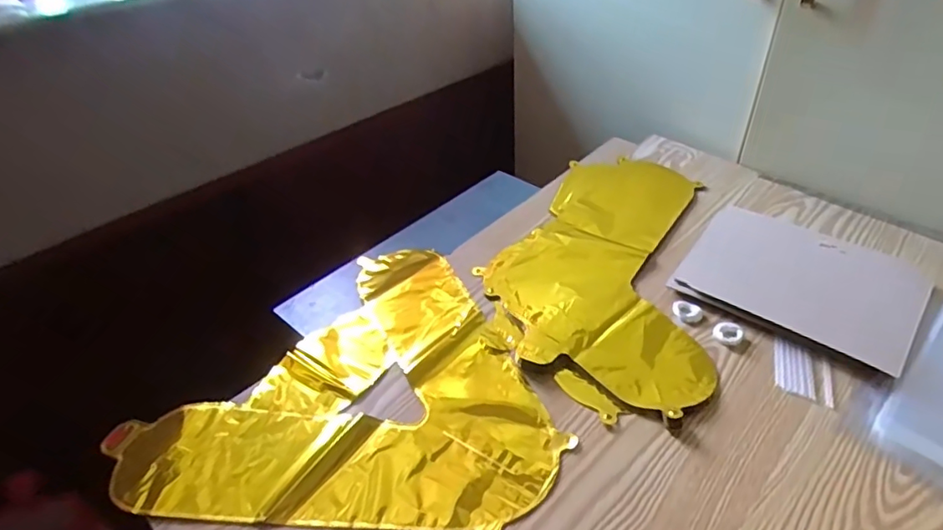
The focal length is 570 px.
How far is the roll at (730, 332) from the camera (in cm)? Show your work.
Endpoints: (712, 334), (744, 334)
Actual size ≈ 3.2 cm
Size in pixels = 744 − 712 = 32 px
Depth = focal length × actual size / size in pixels = 570 × 3.2 / 32 = 57.0 cm
